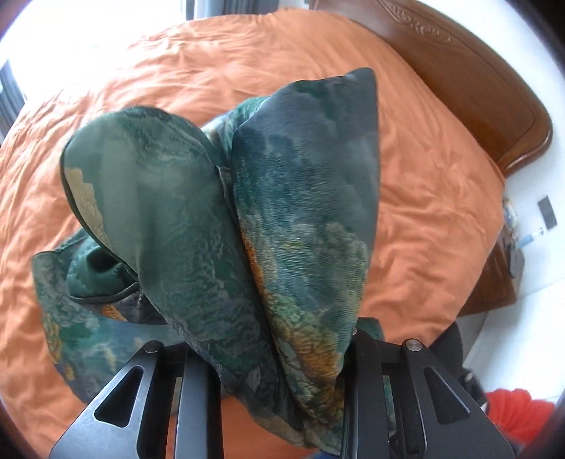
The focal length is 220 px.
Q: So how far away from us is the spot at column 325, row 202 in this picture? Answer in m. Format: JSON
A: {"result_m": 0.061}
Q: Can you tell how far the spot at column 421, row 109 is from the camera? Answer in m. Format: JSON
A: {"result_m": 0.587}
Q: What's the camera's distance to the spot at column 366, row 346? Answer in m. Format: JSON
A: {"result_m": 0.071}
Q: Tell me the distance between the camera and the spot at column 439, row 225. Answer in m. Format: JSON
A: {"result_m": 0.398}
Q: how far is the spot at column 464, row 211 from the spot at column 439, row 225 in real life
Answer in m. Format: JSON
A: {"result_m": 0.173}
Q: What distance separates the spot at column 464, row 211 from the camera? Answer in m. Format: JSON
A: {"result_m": 0.450}
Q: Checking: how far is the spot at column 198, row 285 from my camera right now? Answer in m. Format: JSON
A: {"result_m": 0.062}
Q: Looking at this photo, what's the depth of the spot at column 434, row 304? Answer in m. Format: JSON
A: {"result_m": 0.316}
